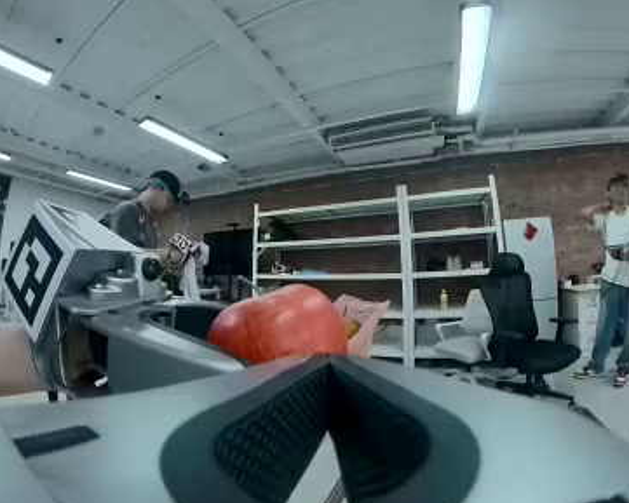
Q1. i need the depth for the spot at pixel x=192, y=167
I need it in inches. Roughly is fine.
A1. approximately 144 in

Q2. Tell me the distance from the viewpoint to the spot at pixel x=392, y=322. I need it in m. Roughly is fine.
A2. approximately 2.89 m

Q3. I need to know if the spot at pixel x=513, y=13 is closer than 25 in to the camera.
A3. nope

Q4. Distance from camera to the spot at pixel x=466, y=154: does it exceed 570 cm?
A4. nope

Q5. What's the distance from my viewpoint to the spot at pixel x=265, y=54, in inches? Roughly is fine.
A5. approximately 64 in

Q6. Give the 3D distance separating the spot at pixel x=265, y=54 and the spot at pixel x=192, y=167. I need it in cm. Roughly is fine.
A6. approximately 251 cm

